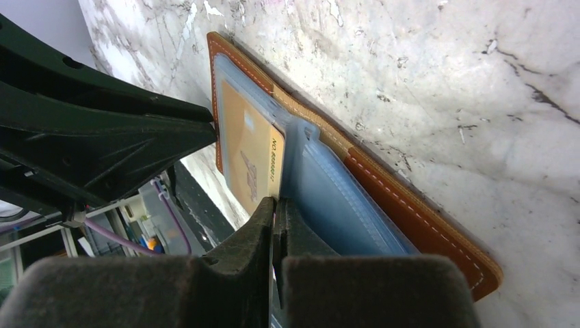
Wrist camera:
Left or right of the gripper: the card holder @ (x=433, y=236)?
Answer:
Right, that's it.
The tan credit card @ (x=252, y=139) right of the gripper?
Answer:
No.
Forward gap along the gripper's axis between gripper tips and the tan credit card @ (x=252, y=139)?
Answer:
Around 2.0cm forward.
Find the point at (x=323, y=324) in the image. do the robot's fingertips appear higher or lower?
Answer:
The robot's fingertips are higher in the image.
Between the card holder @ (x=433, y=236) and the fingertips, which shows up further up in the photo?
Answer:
The fingertips are further up in the photo.
